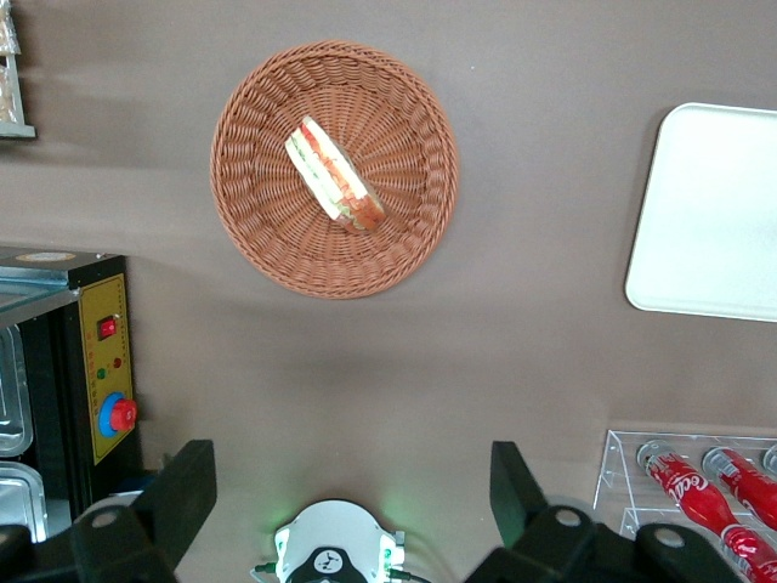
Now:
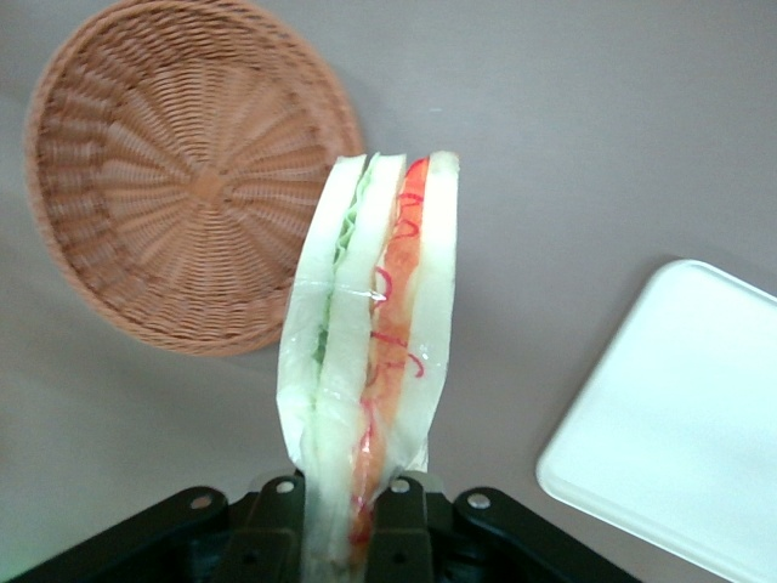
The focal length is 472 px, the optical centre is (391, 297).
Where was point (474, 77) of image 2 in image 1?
[492, 34]
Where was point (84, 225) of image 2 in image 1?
[260, 234]
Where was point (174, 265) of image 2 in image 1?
[327, 242]
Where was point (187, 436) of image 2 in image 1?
[369, 367]
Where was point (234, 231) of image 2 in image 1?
hidden
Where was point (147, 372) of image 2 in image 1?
[326, 330]
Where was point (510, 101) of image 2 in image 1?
[522, 42]
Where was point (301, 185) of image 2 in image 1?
[400, 152]
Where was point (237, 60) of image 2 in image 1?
[330, 82]
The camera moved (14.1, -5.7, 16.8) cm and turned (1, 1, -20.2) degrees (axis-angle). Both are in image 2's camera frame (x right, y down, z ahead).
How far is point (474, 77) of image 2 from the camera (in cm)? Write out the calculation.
Match in image 1: (492, 34)
Lens distortion: small
Without the rotation = (492, 34) rotated by (-1, -1, 20.2) degrees = (565, 95)
Shift in x = 565 - 474 = 91 px
Pixels from centre = 565 - 391 = 174 px
Depth = (focal length * move right - pixels from centre * move ahead) / shift = (472 * 14.1 - 174 * 16.8) / 91 = (6655.2 - 2923.2) / 91 = 3732 / 91 = 41.0 cm
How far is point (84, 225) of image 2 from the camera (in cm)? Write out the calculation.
Match in image 1: (260, 234)
Lens distortion: small
Without the rotation = (260, 234) rotated by (-1, -1, 20.2) degrees = (280, 199)
Shift in x = 280 - 84 = 196 px
Pixels from centre = 280 - 391 = -111 px
Depth = (focal length * move right - pixels from centre * move ahead) / shift = (472 * 14.1 - (-111) * 16.8) / 196 = (6655.2 - (-1864.8)) / 196 = 8520 / 196 = 43.5 cm
